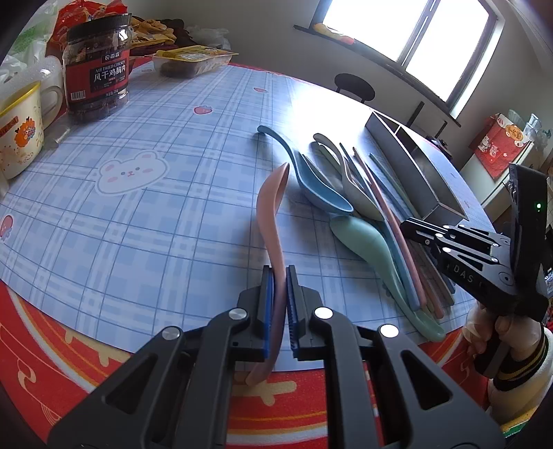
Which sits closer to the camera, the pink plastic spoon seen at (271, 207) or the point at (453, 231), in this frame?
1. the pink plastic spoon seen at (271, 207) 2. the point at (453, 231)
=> 1
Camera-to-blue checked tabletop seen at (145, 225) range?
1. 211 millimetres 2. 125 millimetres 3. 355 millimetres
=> 2
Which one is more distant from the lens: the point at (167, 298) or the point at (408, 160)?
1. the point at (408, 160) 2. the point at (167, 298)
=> 1
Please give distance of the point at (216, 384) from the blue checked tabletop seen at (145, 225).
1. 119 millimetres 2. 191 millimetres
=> 1
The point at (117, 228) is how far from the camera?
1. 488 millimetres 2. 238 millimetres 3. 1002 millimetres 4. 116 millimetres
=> 4
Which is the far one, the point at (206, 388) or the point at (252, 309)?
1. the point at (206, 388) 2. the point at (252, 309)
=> 2
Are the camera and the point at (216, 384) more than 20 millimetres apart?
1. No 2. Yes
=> 2
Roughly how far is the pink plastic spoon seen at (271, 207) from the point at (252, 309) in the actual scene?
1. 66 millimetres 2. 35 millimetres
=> 1
